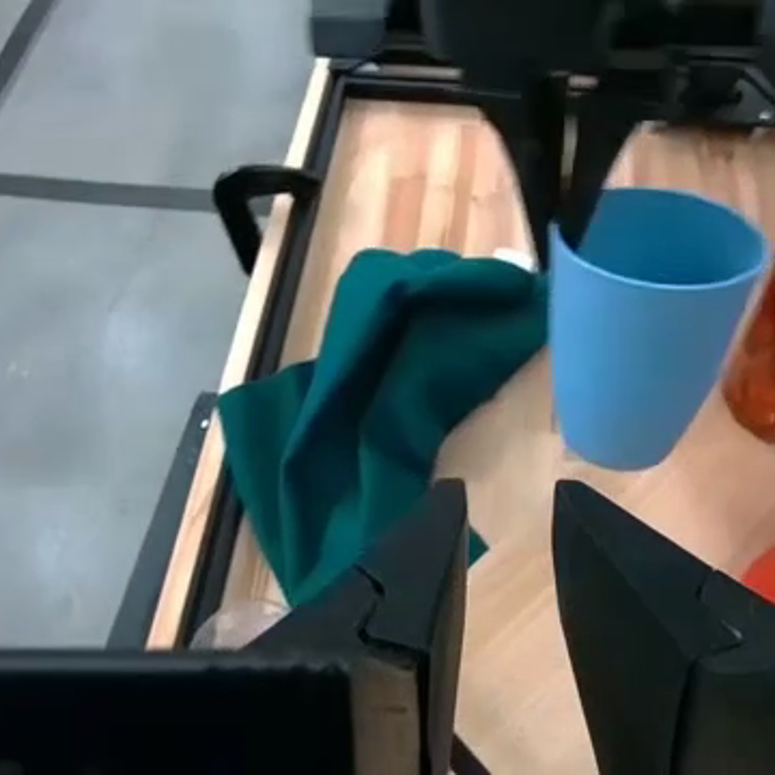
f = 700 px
Input: On the screen, to get to the green cloth at (x=339, y=427), which vertical direction does the blue cup at (x=664, y=268) need to take?
Output: down
Input: Keeping the green cloth at (x=339, y=427) where it is, which way must the blue cup at (x=664, y=268) be moved to reach it, right or left?
Output: left
Input: If the fingers spread to 100 mm, is the blue cup at (x=664, y=268) too wide for them? Return a boolean.
Output: False
